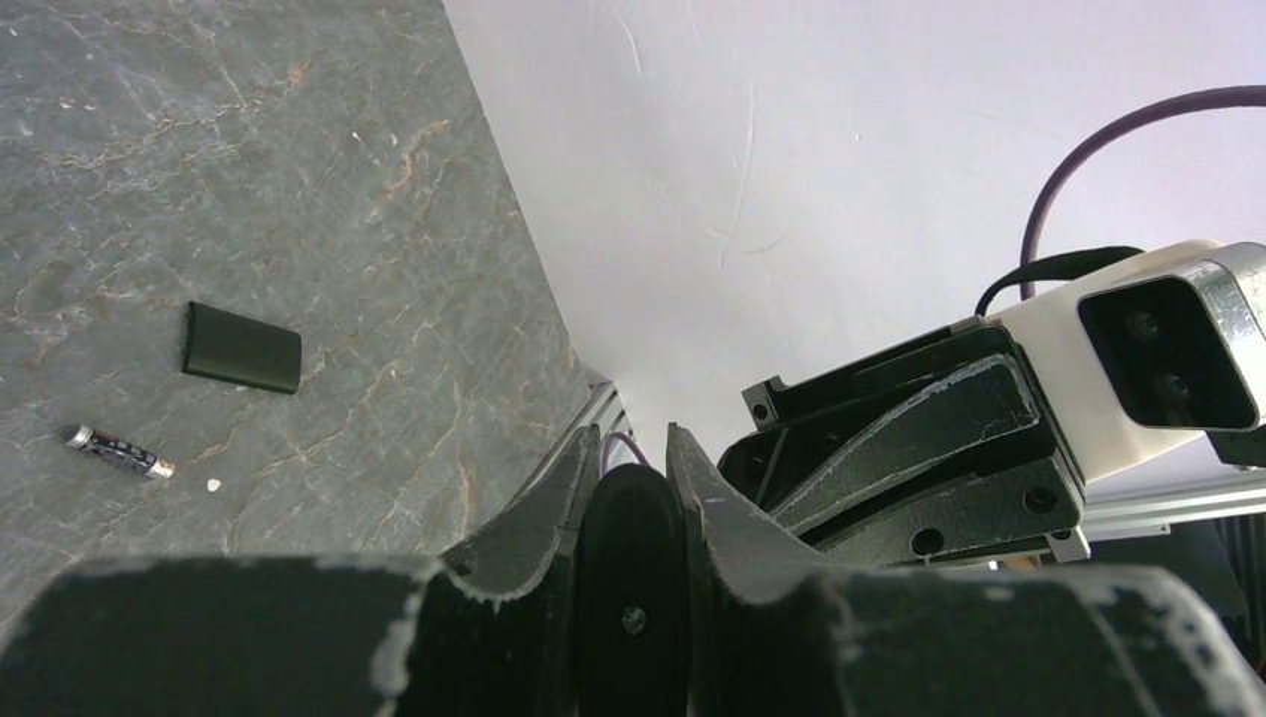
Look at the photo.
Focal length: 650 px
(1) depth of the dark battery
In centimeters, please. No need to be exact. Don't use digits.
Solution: Twenty-seven centimetres
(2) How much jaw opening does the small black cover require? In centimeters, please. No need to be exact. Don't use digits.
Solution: Four centimetres
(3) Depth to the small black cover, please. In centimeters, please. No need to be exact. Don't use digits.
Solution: Thirty-six centimetres
